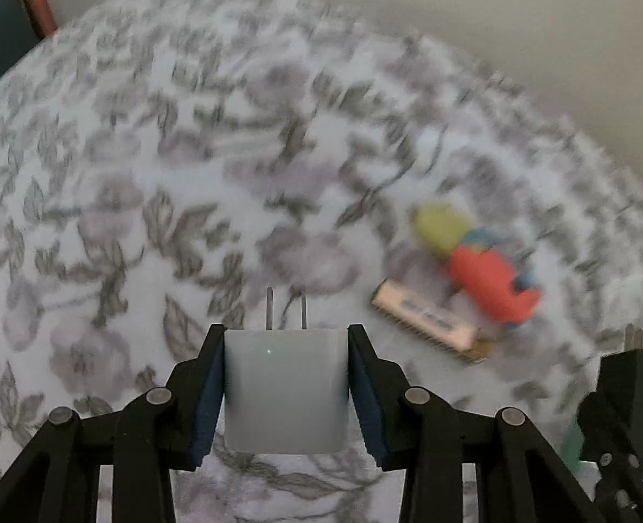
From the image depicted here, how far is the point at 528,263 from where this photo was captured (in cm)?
22.1

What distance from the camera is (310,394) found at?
0.092 m

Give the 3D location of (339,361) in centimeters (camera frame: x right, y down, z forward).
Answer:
(0.6, 2.9, 9.6)

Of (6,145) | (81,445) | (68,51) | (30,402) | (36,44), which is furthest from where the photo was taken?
(36,44)

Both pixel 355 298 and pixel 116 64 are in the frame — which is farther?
pixel 116 64

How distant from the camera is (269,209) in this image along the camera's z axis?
0.737ft

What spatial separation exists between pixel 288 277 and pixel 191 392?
0.444ft

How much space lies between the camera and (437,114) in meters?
0.271

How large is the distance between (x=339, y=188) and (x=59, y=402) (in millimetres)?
252

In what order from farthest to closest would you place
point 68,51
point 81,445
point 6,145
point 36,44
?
point 36,44, point 68,51, point 6,145, point 81,445

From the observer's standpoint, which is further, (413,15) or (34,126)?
(413,15)

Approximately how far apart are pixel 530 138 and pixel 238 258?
29.6 centimetres

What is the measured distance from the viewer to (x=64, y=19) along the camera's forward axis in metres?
0.731

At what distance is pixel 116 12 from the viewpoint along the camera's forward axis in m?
0.358

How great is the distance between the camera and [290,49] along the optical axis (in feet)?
0.987

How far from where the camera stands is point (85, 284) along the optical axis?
19.6cm

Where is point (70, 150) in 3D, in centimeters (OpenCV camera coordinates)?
(-23.9, -10.6, 24.2)

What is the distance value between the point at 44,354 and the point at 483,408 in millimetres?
305

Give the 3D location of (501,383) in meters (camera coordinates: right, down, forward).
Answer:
(0.121, 0.081, 0.189)

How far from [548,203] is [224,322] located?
27.8 cm

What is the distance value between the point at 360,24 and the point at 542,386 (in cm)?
40.9

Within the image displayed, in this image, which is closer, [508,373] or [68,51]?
[508,373]

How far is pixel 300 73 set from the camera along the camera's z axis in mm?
284
